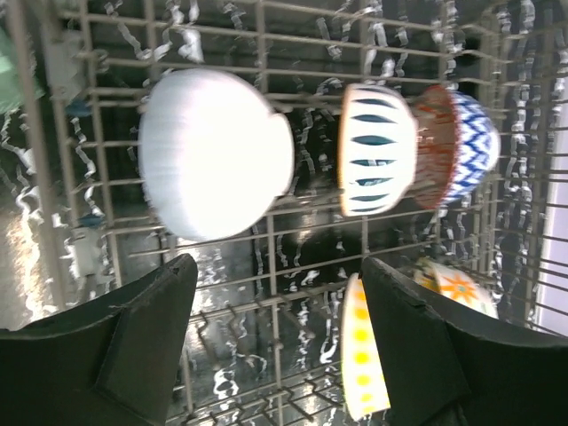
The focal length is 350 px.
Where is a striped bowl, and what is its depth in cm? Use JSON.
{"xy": [377, 129], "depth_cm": 24.4}
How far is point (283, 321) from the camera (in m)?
0.387
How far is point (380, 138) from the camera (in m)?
0.244
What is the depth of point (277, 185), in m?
0.233
